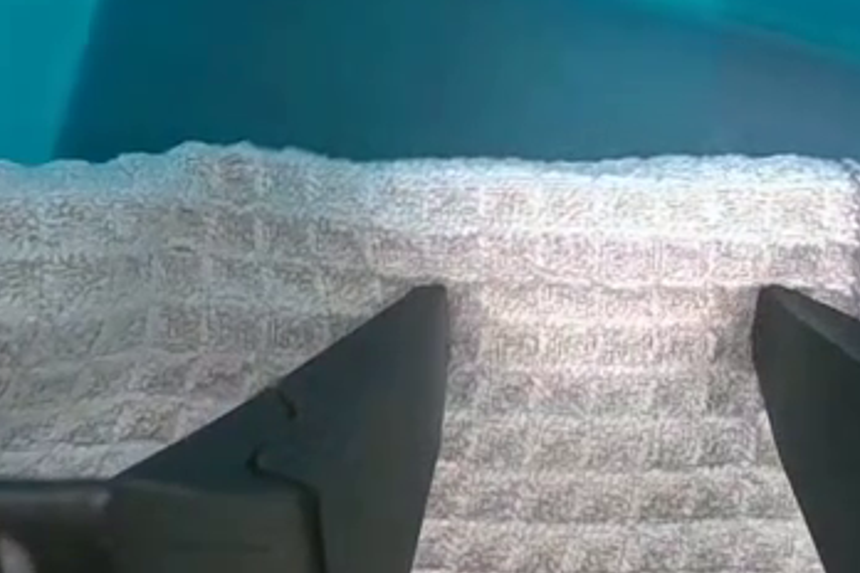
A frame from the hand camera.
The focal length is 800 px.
Looking at the gripper, is the towel at pixel [6, 317] off to its left or its right?
Options: right | left
Answer: left
